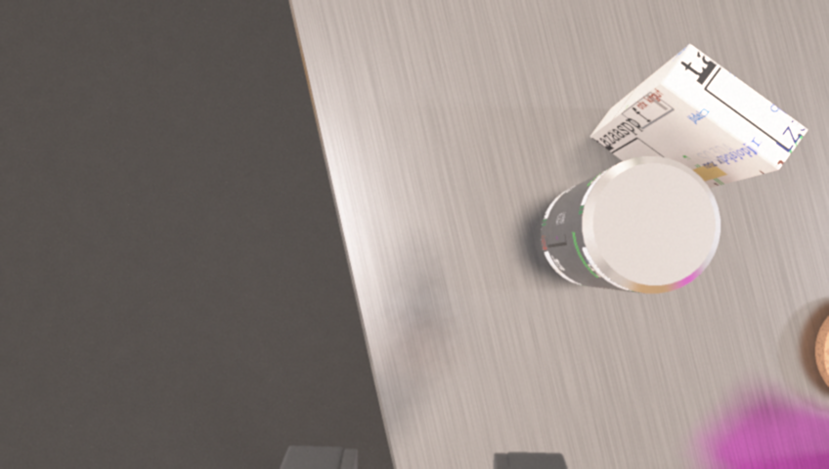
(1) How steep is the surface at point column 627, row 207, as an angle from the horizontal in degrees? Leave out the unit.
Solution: 0
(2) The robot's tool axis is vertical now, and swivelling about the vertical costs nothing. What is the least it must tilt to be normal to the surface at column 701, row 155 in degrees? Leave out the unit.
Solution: 90
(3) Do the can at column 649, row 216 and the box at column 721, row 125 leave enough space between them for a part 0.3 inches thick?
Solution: yes
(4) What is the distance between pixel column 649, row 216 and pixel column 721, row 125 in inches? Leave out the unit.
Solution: 2.0
